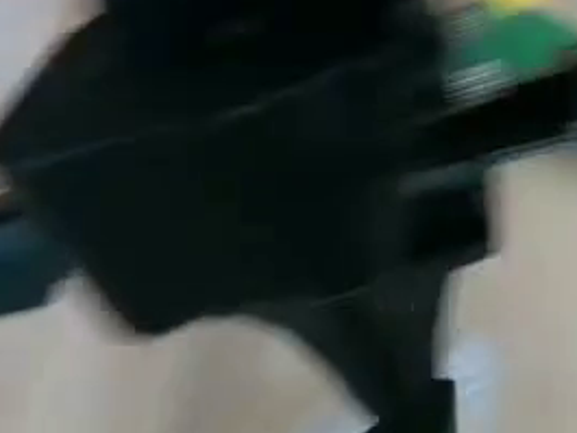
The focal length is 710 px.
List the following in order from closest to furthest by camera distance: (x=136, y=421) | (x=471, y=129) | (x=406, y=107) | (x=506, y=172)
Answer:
(x=406, y=107)
(x=471, y=129)
(x=136, y=421)
(x=506, y=172)

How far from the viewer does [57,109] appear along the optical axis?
108mm

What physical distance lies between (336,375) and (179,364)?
13.1 centimetres

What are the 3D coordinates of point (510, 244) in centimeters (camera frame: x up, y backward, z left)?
(-1.2, -29.9, -9.7)

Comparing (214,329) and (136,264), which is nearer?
(136,264)

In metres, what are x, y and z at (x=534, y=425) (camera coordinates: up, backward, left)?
(-0.082, -0.259, -0.095)

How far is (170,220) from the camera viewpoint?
0.103 meters

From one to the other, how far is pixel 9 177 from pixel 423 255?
83mm

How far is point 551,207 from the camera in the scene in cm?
30.5

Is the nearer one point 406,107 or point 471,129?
point 406,107

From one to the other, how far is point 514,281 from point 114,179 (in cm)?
22.6

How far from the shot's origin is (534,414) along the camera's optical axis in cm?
26.1

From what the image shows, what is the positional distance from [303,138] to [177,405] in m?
0.215

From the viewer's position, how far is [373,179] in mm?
99

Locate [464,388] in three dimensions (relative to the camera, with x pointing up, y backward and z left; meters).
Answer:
(-0.069, -0.271, -0.070)

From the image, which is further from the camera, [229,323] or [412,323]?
[229,323]

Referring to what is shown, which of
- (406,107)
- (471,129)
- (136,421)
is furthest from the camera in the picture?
(136,421)

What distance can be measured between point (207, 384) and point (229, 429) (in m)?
0.021

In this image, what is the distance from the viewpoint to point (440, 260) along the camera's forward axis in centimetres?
15.2

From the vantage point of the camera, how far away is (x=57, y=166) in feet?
0.327

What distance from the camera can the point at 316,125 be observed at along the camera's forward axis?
0.307 feet

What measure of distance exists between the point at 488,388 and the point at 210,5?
205 mm

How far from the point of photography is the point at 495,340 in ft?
0.915
